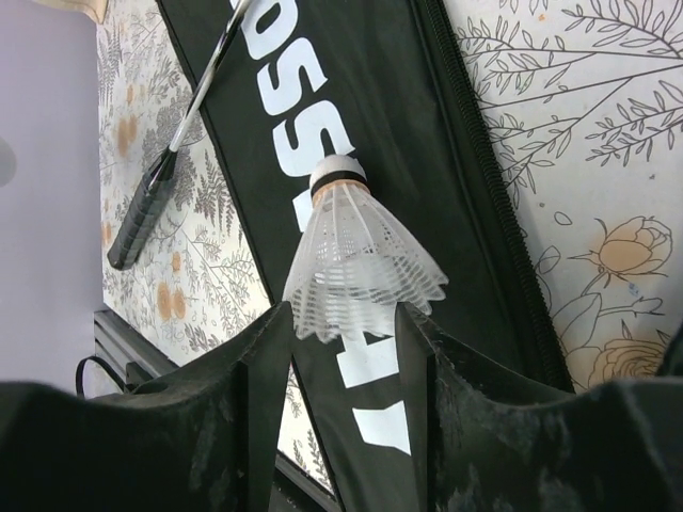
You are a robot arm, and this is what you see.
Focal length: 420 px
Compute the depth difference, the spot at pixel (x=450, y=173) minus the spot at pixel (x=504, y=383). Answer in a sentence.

The depth gap between the spot at pixel (x=504, y=383) and the farther spot at pixel (x=450, y=173) is 0.079 metres.

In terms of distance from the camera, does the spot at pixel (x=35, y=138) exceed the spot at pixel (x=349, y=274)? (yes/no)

yes

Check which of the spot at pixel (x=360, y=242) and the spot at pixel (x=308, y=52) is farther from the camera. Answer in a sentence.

Between the spot at pixel (x=360, y=242) and the spot at pixel (x=308, y=52), the one lying at greater depth is the spot at pixel (x=308, y=52).

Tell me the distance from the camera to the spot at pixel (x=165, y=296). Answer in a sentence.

From the lens, the spot at pixel (x=165, y=296) is about 0.412 metres away.

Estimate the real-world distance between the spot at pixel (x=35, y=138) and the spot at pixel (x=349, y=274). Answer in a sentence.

The distance from the spot at pixel (x=35, y=138) to the spot at pixel (x=349, y=274) is 0.624 metres.

